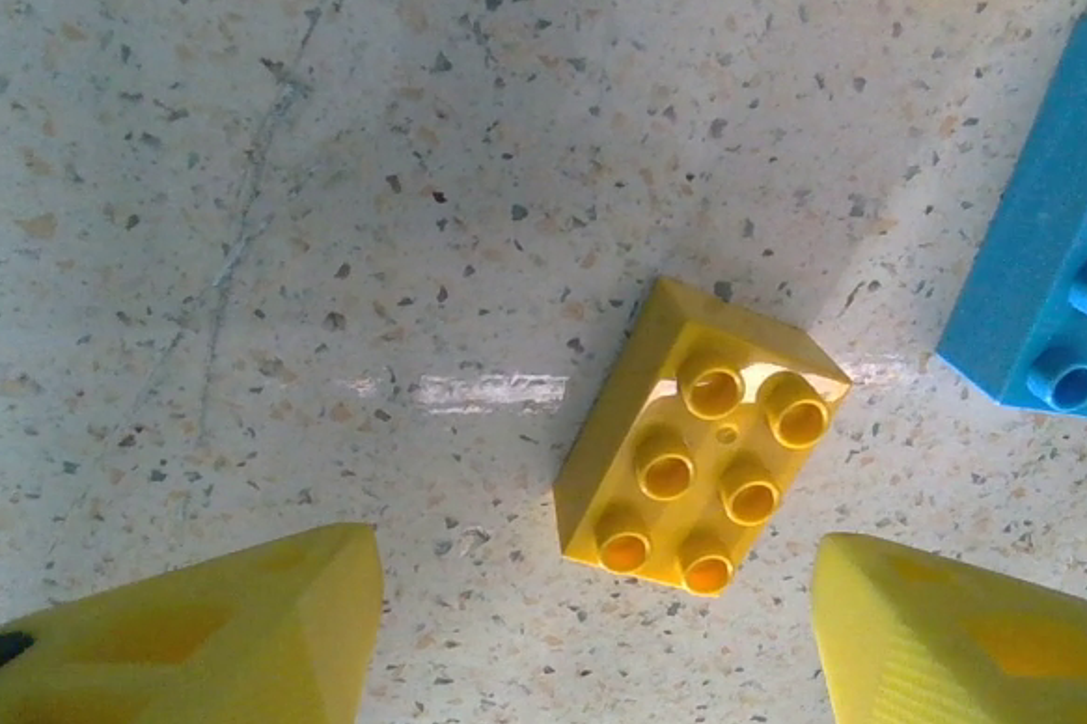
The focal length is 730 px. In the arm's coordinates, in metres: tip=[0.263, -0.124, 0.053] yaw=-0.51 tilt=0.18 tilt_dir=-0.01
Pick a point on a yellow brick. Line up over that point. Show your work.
Yellow brick: pixel (698, 443)
Going straight down, the gripper lands at: (558, 400)
Gap right in the picture ≈ 0.022 m
Gap up in the picture ≈ -0.001 m
Picture right, in the arm's axes = (cos(yaw), sin(yaw)) = (cos(-0.51), sin(-0.51)) = (0.873, -0.488)
Picture up, in the arm's axes = (-sin(yaw), cos(yaw)) = (0.488, 0.873)
Move = gap right · picture right + gap up · picture up = 0.022 · (0.873, -0.488) + (-0.001) · (0.488, 0.873) = (0.019, -0.012) m
Goal = tip + move = (0.263, -0.124) + (0.019, -0.012) = (0.282, -0.136) m
Length of the move = √(0.019² + (-0.012)²) = 0.022 m
Lined up before moving (within 0.02 m)? 0.022 ≥ 0.02, so no
